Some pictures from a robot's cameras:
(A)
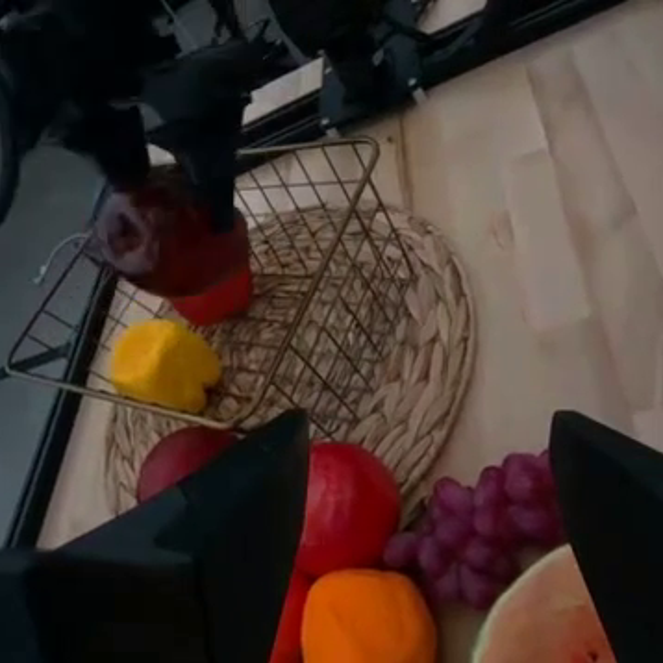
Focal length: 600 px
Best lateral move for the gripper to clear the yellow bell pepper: right.
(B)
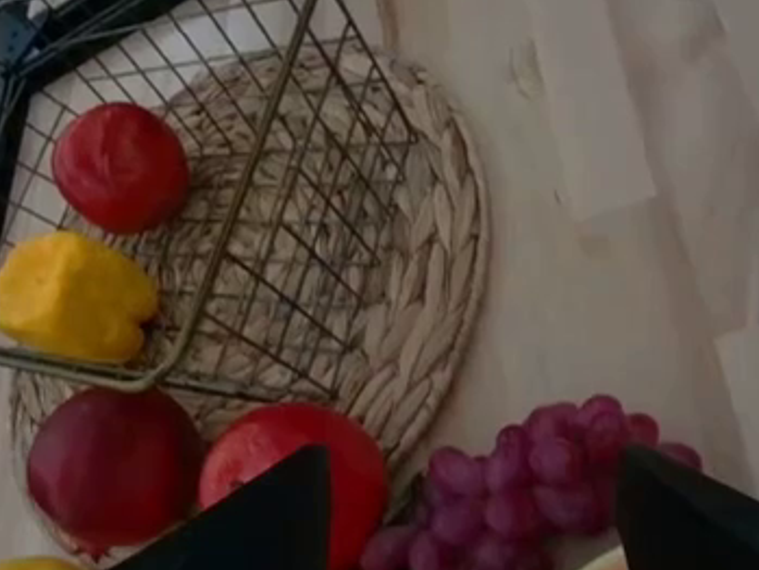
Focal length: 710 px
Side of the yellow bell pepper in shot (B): left.
